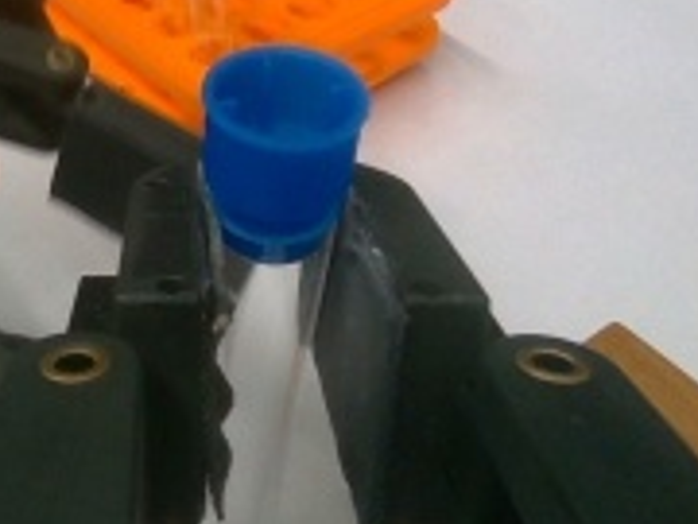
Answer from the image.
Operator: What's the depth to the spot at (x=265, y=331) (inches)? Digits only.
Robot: 3.2
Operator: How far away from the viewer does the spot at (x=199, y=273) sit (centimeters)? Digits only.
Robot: 7.5
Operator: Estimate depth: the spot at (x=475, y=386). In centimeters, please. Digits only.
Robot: 7.5
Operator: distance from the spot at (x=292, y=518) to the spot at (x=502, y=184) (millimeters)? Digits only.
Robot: 148
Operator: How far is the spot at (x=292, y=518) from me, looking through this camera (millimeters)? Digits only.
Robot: 231
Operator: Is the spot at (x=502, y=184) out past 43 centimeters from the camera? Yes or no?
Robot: No.
